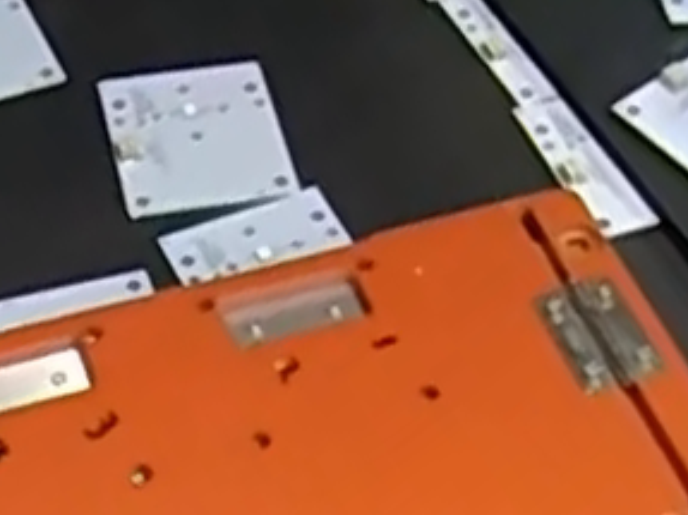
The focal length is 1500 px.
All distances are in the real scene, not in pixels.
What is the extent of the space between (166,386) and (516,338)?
0.073 metres

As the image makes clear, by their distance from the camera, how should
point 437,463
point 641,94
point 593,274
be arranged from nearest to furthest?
1. point 437,463
2. point 593,274
3. point 641,94

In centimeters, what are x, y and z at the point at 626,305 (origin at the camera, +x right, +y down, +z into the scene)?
(5.9, 1.0, 32.0)

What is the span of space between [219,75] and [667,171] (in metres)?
0.120

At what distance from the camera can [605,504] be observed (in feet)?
0.953

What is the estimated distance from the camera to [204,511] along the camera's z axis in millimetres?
283

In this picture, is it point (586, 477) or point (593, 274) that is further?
point (593, 274)

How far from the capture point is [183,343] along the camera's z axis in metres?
0.300

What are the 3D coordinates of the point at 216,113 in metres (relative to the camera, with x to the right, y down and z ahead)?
(-0.033, -0.038, 0.394)

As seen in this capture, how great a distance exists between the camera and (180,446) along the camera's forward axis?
0.289 metres

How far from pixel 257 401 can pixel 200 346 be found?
0.017 metres

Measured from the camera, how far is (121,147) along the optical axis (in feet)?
1.258

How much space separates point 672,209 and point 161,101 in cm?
13.5

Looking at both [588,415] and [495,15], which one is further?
[495,15]

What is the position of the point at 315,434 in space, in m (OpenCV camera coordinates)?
(-0.006, 0.034, 0.294)

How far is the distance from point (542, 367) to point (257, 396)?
59 mm

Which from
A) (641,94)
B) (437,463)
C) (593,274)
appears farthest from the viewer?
(641,94)

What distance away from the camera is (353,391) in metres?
0.300

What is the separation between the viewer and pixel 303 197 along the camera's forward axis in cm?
38.0

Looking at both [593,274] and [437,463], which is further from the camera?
[593,274]

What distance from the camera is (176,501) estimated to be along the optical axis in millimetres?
284

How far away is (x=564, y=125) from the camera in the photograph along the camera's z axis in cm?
40.4

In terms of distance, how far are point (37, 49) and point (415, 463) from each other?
17.3 centimetres
